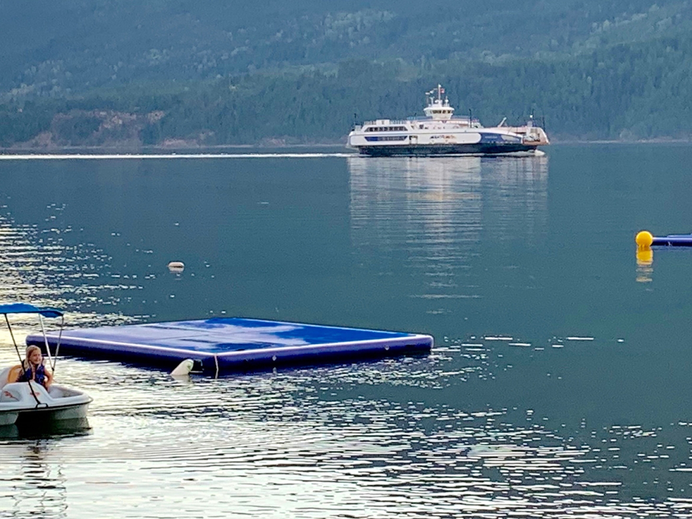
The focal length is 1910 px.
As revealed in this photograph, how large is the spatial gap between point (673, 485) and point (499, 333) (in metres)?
17.6

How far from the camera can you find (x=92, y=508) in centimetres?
2641

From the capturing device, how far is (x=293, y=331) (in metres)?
43.3

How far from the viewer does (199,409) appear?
34.1 meters

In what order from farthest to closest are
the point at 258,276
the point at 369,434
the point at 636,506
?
1. the point at 258,276
2. the point at 369,434
3. the point at 636,506

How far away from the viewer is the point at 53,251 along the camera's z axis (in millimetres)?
74749

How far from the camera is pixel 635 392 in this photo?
36.3 metres

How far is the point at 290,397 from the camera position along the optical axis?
35581mm

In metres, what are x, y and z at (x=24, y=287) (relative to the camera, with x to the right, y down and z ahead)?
(-9.76, 0.84, 57.71)

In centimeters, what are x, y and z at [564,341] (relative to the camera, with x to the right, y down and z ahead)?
(500, 188, 4384)

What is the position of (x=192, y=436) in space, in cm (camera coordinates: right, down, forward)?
(-254, 292, 3146)

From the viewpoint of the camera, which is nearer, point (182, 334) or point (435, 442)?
point (435, 442)

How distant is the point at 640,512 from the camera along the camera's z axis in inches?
1031

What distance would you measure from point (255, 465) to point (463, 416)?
572 cm

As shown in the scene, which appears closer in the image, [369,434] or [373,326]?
[369,434]

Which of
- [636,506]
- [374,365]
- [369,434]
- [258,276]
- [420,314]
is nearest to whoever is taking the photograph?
[636,506]

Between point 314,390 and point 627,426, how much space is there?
6687 mm

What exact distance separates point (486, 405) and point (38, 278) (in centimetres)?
2888

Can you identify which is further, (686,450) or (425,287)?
(425,287)

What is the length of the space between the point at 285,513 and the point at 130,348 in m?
15.1

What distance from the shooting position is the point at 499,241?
78.1 meters

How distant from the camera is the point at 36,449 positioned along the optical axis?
30715 mm

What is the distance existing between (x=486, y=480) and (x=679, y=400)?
26.9 ft
